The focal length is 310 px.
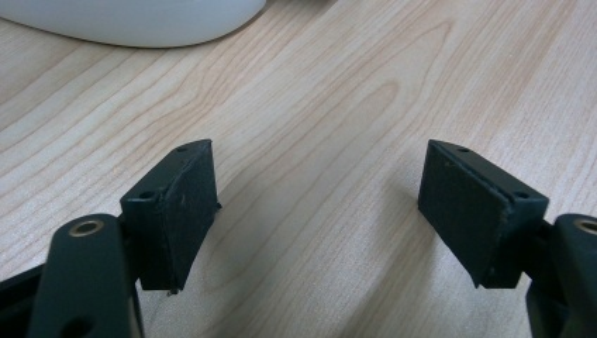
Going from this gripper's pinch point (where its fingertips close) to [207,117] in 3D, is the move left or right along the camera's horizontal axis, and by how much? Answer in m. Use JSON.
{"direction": "left", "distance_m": 0.045}

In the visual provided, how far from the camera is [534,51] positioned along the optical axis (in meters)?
0.137

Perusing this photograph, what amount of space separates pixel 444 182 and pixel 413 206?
0.028 meters

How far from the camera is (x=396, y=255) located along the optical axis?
9.8 cm

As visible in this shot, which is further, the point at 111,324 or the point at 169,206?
the point at 169,206

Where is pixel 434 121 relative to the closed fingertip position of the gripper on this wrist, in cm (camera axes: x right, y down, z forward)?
(4.4, -2.1, 0.8)

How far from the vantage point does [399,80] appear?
128 millimetres

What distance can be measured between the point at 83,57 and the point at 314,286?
135 mm

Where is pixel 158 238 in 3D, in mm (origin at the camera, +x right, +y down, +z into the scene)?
(-30, 15, 65)

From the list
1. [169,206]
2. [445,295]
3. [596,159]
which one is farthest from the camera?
[596,159]

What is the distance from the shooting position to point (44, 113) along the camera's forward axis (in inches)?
4.69

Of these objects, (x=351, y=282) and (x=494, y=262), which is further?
(x=351, y=282)

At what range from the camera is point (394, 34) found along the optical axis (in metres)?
0.140

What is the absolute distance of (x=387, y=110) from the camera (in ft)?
0.399

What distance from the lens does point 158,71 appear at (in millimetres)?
129

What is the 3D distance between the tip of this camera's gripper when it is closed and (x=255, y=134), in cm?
3.1

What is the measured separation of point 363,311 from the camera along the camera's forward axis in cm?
9.1

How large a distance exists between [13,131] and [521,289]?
0.609 feet

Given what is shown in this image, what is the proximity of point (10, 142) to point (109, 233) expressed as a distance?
0.090 meters

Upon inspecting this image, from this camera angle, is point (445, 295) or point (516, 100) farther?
point (516, 100)

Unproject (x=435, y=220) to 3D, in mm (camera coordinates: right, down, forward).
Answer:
(38, 14, 85)

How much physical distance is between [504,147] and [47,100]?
0.180 m

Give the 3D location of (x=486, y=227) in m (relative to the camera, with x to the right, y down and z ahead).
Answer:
(0.040, 0.012, 0.064)

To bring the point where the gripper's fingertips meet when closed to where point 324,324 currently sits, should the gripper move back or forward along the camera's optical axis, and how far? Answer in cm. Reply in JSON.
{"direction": "back", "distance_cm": 2.2}

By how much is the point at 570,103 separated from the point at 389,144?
0.262 ft

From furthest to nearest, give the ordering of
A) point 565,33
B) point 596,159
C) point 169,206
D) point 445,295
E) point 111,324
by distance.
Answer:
point 565,33, point 596,159, point 445,295, point 169,206, point 111,324

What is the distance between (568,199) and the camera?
0.106m
